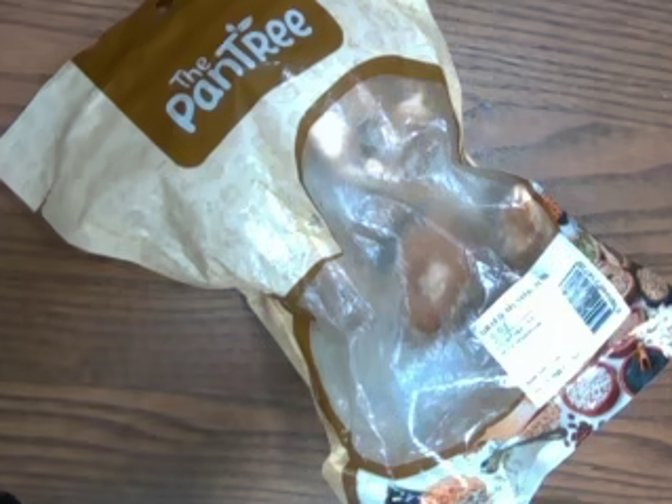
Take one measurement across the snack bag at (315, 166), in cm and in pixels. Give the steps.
True size ~ 21.1 cm
Opposite edges: (145, 0), (588, 433)
Size in the image = sqrt((588 - 145)**2 + (433 - 0)**2) = 619 px
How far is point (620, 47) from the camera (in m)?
0.271
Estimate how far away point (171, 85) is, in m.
0.204
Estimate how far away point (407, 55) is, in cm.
22.8
